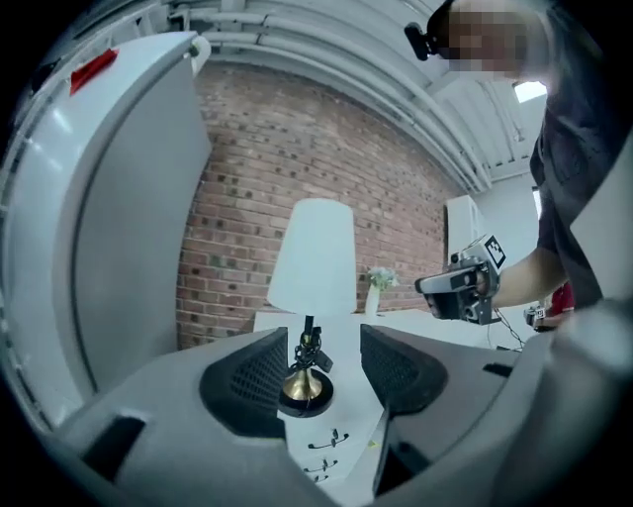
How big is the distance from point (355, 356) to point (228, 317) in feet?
1.981

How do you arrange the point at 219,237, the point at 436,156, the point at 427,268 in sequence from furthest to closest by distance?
the point at 436,156 > the point at 427,268 > the point at 219,237

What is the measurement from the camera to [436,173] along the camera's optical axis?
1463 mm

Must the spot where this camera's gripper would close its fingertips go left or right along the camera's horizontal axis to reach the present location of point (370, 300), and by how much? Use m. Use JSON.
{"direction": "right", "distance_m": 0.287}

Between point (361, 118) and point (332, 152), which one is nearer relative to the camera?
point (332, 152)

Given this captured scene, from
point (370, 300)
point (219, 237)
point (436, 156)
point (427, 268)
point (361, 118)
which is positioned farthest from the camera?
point (436, 156)

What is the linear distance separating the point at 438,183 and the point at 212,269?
2.312 metres

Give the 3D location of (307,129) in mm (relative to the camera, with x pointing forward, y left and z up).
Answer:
(822, 100, 818)

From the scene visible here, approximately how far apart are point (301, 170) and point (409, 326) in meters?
1.084

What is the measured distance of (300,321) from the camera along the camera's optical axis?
0.685 metres

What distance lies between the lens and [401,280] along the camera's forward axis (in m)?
1.104

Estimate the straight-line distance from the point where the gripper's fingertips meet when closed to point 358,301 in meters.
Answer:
0.893

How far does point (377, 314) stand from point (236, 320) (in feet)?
2.742

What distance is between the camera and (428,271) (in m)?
1.280

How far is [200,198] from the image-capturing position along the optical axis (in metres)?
0.593

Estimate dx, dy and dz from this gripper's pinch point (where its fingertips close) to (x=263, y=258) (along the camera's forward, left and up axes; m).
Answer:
(0.605, 0.299, 0.024)

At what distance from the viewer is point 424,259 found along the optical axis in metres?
1.253

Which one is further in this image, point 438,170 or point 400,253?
point 438,170

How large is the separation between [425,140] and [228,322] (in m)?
2.415

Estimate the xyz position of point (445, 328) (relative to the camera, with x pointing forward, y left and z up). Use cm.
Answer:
(66.2, -70.7, -43.3)

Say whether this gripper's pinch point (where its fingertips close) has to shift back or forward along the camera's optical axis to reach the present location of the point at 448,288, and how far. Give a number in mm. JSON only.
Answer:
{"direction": "forward", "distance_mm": 87}

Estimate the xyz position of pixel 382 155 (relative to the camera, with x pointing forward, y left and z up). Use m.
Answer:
(1.075, -0.500, 0.811)

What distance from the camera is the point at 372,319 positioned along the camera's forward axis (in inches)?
32.20

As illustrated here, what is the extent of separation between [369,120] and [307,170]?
905 mm

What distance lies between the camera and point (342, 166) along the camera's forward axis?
915 millimetres

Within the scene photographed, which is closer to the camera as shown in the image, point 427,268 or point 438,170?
point 427,268

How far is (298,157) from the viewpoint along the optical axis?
2.613 feet
